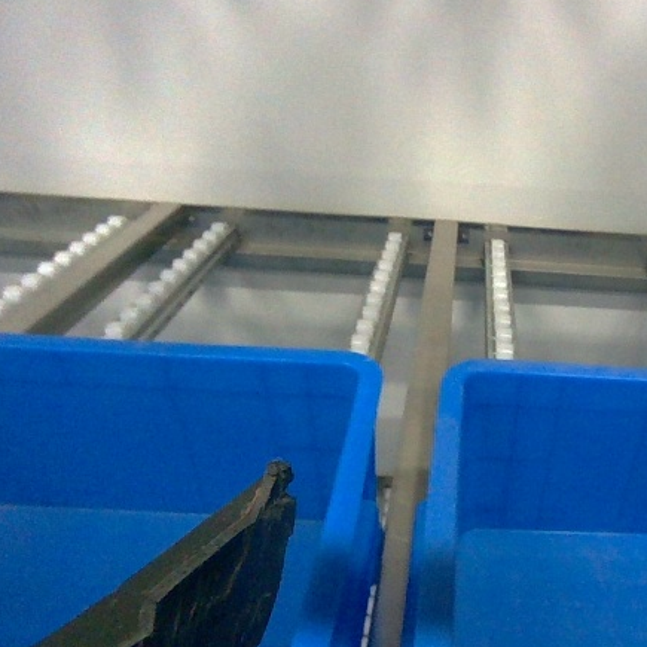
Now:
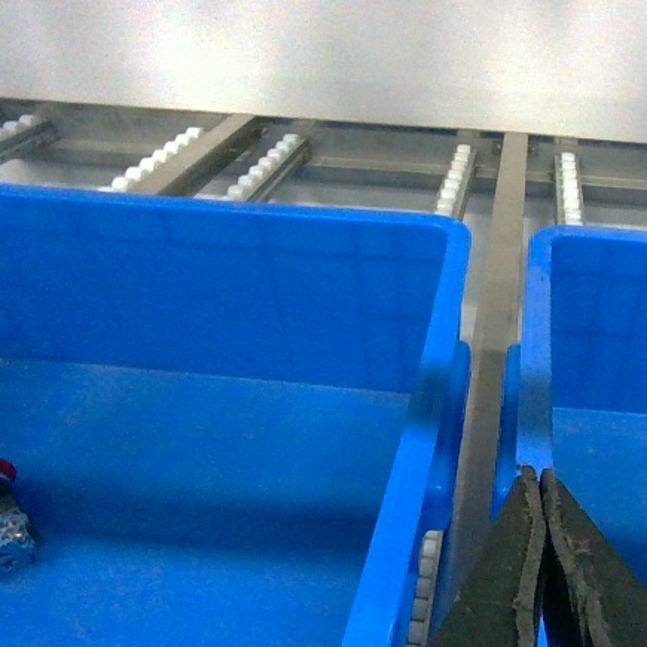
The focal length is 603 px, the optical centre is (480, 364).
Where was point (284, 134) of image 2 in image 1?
[212, 223]
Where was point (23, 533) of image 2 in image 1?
out of view
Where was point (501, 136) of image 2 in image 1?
[432, 224]
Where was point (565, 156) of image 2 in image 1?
[496, 244]
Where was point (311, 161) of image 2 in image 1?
[241, 248]
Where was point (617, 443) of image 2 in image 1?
[543, 566]
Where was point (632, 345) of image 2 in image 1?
[552, 469]
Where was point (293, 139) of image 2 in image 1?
[222, 227]
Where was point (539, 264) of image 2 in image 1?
[449, 409]
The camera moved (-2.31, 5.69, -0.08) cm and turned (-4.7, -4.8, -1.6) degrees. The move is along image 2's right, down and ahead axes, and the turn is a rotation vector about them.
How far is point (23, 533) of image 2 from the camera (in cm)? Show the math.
Match in image 1: out of view, so can't triangulate
Depth ≈ 36.7 cm
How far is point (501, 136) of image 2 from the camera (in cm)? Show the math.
Match in image 1: (432, 224)
Lens distortion: small
Without the rotation = (432, 224) rotated by (4.7, 4.8, 1.6) degrees = (487, 171)
Disparity in y = 171 - 136 = 35 px
Pixels from centre = 171 - 364 = -193 px
Depth = (focal length × move down - pixels from centre × move ahead) / disparity = (603 × 5.69 - (-193) × (-0.08)) / 35 = (3431.07 - 15.44) / 35 = 3415.63 / 35 = 97.6 cm
